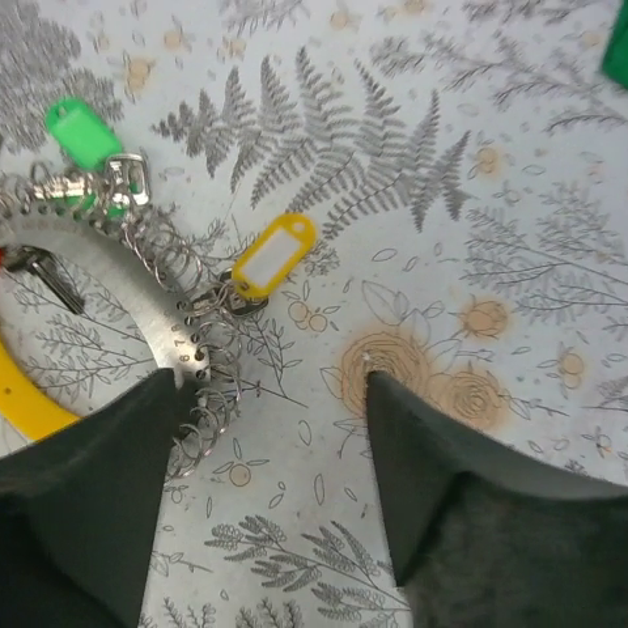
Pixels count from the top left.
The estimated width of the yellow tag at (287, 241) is 2.1 centimeters.
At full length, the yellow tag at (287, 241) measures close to 4.8 centimeters.
